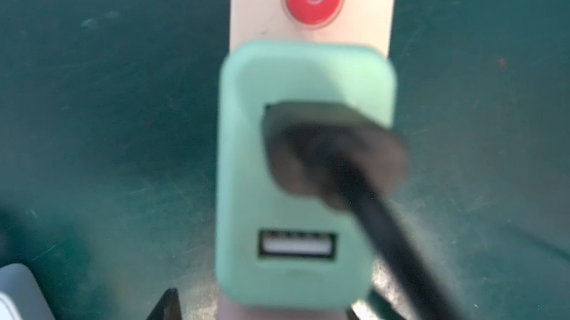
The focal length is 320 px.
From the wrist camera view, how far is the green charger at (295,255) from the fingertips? Around 54 mm to the green charger at (295,255).
